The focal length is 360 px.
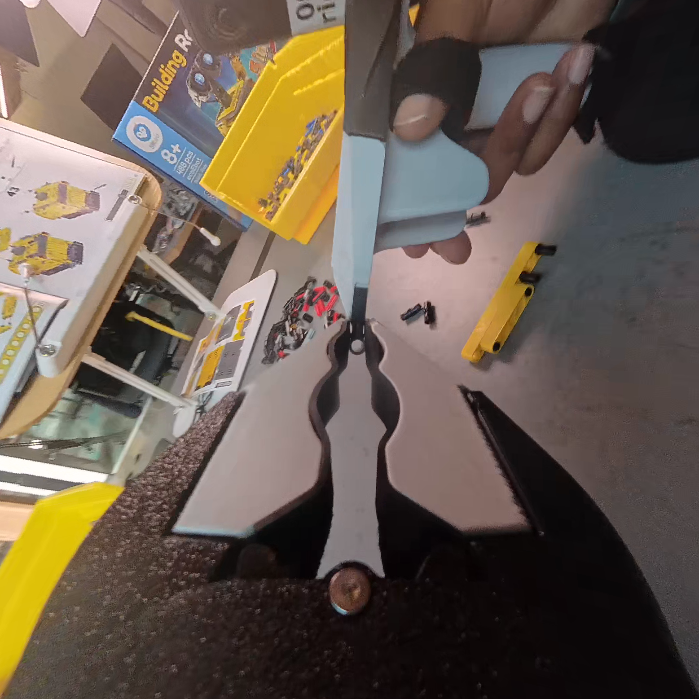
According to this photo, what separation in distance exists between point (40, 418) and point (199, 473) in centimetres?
32.8

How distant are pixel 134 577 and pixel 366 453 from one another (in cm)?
17.7

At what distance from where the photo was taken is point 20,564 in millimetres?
412

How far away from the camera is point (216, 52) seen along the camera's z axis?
19.1 cm

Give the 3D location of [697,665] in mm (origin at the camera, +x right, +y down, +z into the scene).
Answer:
(99, 90, 96)

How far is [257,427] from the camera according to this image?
0.281 feet

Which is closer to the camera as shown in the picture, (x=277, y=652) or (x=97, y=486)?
(x=277, y=652)

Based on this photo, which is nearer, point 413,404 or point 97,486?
point 413,404

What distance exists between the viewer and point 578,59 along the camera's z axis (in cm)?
14.6

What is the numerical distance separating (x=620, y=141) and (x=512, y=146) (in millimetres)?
60

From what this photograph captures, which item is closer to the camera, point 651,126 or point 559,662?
point 559,662

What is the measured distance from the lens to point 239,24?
0.594 feet

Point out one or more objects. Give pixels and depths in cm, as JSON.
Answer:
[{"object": "yellow bin", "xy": [284, 135], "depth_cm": 61.6}, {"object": "grey table", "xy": [629, 397], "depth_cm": 13.6}, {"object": "yellow beam", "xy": [504, 301], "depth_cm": 18.8}]

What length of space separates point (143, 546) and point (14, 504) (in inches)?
104.74

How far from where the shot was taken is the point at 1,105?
12.886 ft

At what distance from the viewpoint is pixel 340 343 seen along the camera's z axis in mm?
121

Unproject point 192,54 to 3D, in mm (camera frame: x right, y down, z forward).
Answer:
(-227, -425, 550)

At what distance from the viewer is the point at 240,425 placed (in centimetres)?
8.6
